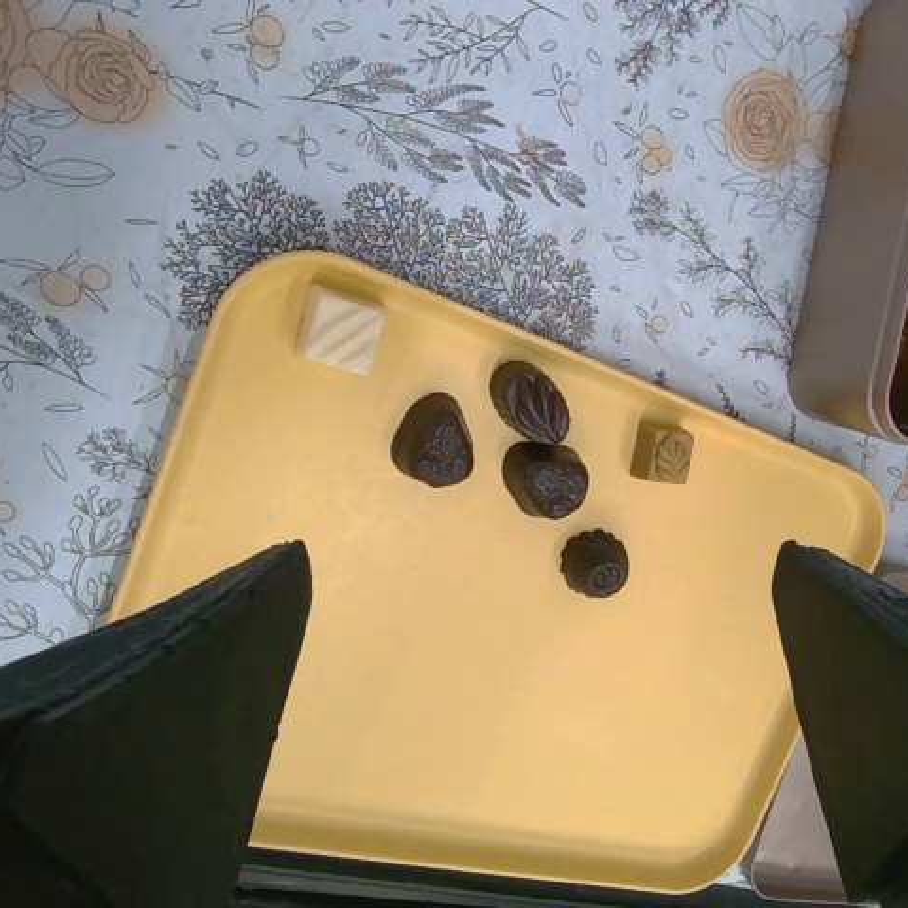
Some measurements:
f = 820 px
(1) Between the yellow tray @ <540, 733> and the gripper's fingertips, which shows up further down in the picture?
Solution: the yellow tray @ <540, 733>
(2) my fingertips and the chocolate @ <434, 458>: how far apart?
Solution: 6.1 inches
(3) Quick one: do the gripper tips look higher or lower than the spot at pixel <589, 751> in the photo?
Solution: higher
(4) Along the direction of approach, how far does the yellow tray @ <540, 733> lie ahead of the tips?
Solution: 2.2 inches
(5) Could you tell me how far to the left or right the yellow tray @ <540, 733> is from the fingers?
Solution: 0.2 inches to the left
